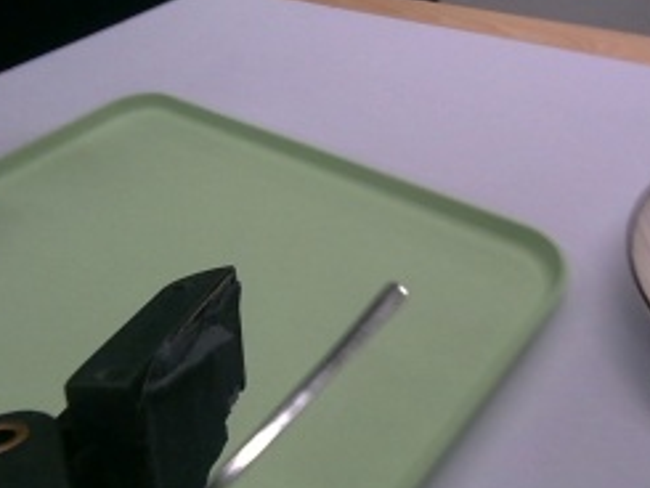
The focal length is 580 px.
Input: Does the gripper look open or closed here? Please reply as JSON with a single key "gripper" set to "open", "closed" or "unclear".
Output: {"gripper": "unclear"}
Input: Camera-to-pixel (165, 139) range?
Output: 17.4 inches.
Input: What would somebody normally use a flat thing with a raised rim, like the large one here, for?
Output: It's a tray, normally used for carrying or holding items such as food and dishes.
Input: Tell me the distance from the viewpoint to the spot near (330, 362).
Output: 10.3 inches.
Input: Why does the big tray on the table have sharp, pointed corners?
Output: Its visible corners are actually rounded, not sharp.
